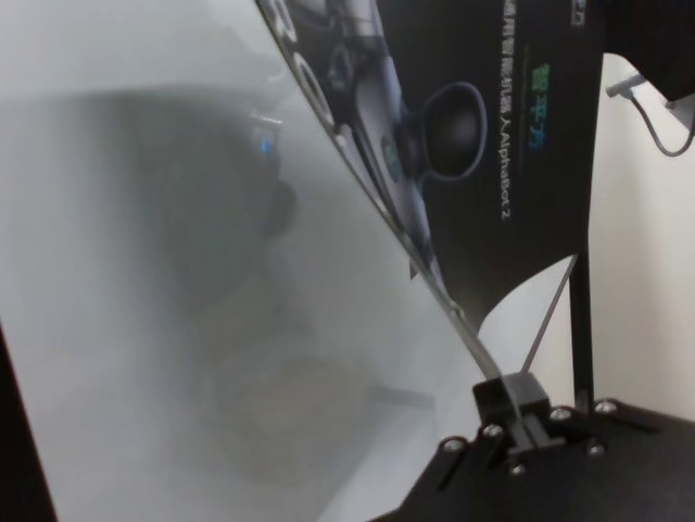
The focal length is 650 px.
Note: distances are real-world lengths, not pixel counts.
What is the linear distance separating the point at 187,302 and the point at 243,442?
2.73 inches

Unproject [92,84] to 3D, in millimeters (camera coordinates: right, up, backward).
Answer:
(-77, 56, -195)

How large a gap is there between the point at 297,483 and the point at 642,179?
4.078 ft

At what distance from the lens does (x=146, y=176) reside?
216 mm

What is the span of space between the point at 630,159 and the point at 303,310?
4.007ft

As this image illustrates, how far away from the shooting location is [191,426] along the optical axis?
0.237m

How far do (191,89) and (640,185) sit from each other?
1.296 metres

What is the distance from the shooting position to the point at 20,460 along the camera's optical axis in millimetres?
173

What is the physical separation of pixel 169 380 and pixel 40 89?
101 millimetres

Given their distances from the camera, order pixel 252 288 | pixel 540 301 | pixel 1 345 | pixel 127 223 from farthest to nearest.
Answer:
pixel 540 301, pixel 252 288, pixel 127 223, pixel 1 345

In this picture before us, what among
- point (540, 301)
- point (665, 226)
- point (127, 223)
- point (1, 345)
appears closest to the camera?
point (1, 345)

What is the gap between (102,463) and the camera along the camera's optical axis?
7.84 inches

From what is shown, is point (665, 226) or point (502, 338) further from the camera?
point (665, 226)

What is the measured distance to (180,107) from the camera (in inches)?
9.01

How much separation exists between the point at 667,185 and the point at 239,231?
50.12 inches

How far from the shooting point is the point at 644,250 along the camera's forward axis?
1.365m

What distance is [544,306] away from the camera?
1033mm

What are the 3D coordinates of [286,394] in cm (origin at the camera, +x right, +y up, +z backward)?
(-3.1, -5.4, -29.5)

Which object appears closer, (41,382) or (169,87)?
(41,382)

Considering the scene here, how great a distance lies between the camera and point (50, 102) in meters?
0.182

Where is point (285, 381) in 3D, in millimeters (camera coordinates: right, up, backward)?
(-32, -48, -293)

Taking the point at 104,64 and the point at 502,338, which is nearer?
the point at 104,64

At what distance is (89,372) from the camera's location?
0.639ft
